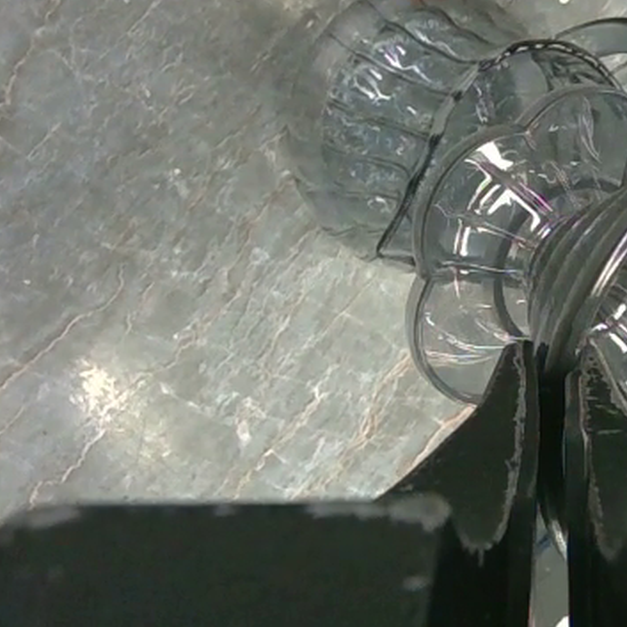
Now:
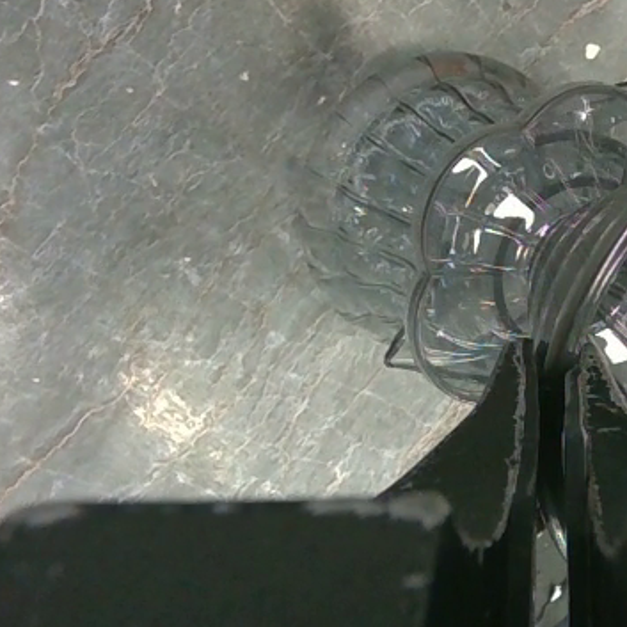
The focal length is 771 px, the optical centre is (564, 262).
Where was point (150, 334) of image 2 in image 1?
[139, 243]
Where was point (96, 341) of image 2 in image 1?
[87, 247]
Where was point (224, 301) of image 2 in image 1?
[212, 215]
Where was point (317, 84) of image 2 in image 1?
[306, 7]
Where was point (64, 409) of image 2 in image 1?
[53, 312]
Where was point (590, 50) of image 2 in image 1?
out of view
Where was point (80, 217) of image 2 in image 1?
[75, 122]
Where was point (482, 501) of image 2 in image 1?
on the gripper
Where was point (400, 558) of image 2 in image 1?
on the gripper
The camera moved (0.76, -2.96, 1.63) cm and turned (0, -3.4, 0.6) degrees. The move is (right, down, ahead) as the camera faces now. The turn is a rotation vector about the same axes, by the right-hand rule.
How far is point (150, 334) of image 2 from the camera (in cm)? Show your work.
Match in image 1: (139, 243)
Lens distortion: small
Without the rotation = (139, 243) rotated by (0, 3.4, -0.6) degrees = (197, 248)
Disparity in y = 248 - 334 = -86 px
Pixels from centre = 248 - 262 = -14 px
Depth = (focal length * move down - pixels from centre * move ahead) / disparity = (771 * (-2.96) - (-14) * 1.63) / (-86) = (-2282.16 - (-22.82)) / (-86) = -2259.34 / (-86) = 26.3 cm
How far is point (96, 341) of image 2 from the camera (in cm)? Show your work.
Match in image 1: (87, 247)
Lens distortion: small
Without the rotation = (87, 247) rotated by (0, 3.4, -0.6) degrees = (148, 252)
Disparity in y = 252 - 341 = -89 px
Pixels from centre = 252 - 262 = -10 px
Depth = (focal length * move down - pixels from centre * move ahead) / disparity = (771 * (-2.96) - (-10) * 1.63) / (-89) = (-2282.16 - (-16.3)) / (-89) = -2265.86 / (-89) = 25.5 cm
